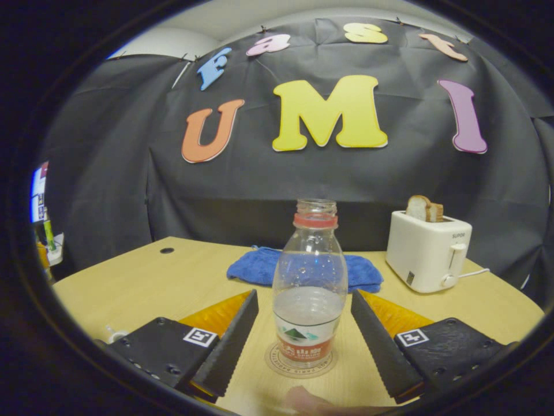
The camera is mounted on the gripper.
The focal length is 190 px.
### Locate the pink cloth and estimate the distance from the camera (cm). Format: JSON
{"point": null, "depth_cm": null}

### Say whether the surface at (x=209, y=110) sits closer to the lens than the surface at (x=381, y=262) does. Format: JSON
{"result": false}

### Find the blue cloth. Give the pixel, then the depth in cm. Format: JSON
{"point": [257, 267], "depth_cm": 40}

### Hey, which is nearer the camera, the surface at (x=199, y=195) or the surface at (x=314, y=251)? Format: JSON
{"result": "surface at (x=314, y=251)"}

